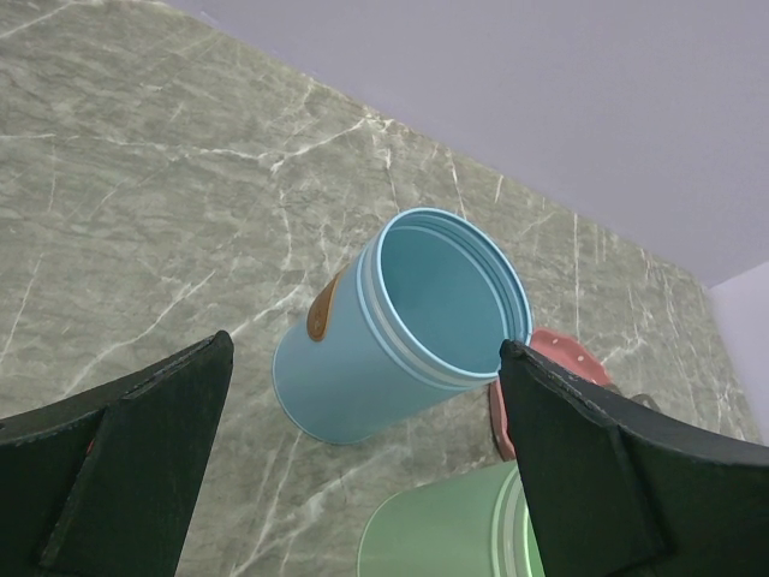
Longest side of the blue cup located at x=404, y=333 — how long (mm)? -> ~183 mm
what is distance between the blue cup located at x=404, y=333 and the pink dotted plate located at x=559, y=348
(Unit: mm) -> ~341 mm
Grasp planning: width of the blue cup located at x=404, y=333 (mm)? -> ~96 mm
Which is the more distant of the pink dotted plate located at x=559, y=348 and the blue cup located at x=404, y=333? -> The pink dotted plate
